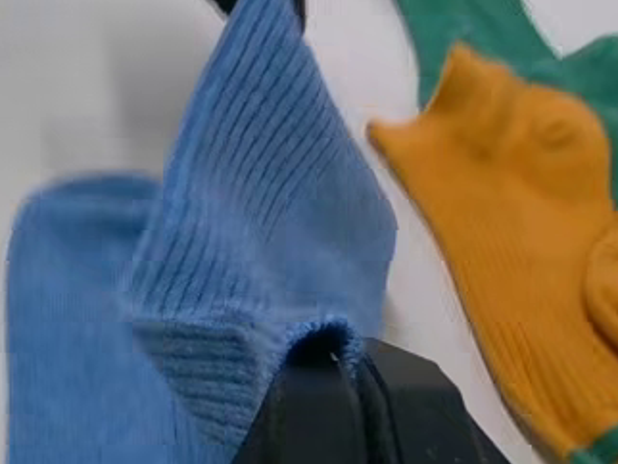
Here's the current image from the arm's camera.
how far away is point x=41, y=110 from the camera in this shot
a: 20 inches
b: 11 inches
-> b
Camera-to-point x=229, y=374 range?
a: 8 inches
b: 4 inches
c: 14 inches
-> b
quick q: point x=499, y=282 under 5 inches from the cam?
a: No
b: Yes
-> a
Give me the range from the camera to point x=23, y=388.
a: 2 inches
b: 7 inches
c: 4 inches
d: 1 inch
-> b
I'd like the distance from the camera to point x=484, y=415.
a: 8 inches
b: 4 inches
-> a
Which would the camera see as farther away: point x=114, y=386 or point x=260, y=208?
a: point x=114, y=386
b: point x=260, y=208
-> a
